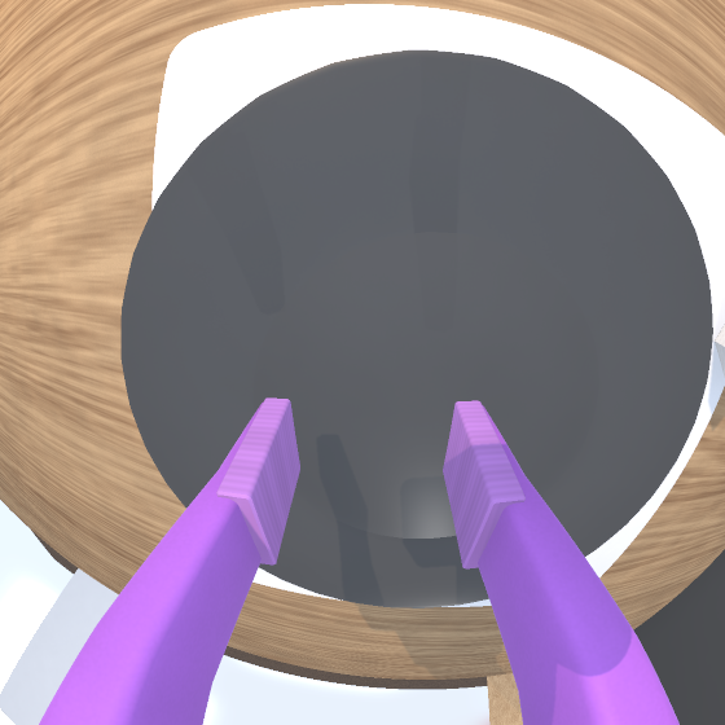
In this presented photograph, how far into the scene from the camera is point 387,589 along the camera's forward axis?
0.146 metres

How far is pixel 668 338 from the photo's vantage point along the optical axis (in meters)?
0.080

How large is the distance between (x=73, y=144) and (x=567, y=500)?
297mm

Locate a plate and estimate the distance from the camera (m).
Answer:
(416,303), 0.098 m

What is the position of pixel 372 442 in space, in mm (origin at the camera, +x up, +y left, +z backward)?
(-30, -4, -120)

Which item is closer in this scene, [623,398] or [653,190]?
[653,190]

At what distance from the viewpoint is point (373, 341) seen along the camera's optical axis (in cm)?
10.4

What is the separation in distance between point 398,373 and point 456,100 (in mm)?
86

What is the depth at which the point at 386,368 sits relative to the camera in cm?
10.7

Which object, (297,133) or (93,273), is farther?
(93,273)

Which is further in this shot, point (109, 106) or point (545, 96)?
point (109, 106)

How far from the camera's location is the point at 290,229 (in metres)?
0.088

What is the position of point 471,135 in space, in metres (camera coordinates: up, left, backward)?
(0.060, -0.029, -0.067)

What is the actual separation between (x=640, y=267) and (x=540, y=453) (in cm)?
8.2

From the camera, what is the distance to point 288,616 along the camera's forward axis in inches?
8.75

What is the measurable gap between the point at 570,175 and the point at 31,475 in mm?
513

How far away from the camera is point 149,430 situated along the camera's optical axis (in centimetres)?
11.2

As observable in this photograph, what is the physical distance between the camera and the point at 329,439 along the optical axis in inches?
4.80
